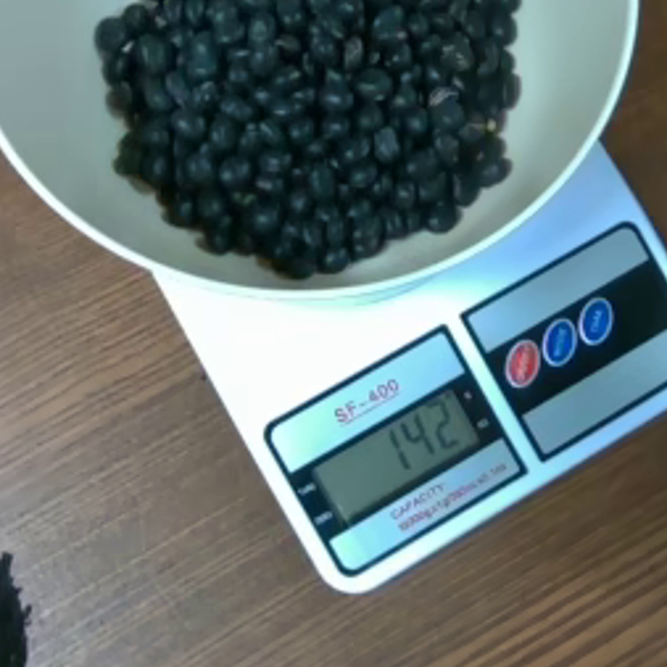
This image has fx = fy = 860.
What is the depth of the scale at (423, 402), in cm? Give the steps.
True size ≈ 15.1 cm
Opposite edges: (248, 441), (646, 220)
Apparent size = √((646 − 248)² + (441 − 220)²) = 455 px
Depth = focal length × true size / apparent size = 860 × 15.1 / 455 = 28.5 cm
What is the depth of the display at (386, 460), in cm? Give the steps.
True size ≈ 5.0 cm
Opposite edges: (329, 497), (461, 414)
Apparent size = √((461 − 329)² + (497 − 414)²) = 156 px
Depth = focal length × true size / apparent size = 860 × 5.0 / 156 = 27.6 cm
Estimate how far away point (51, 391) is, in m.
0.29
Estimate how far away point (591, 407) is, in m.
0.28
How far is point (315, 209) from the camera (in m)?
0.26
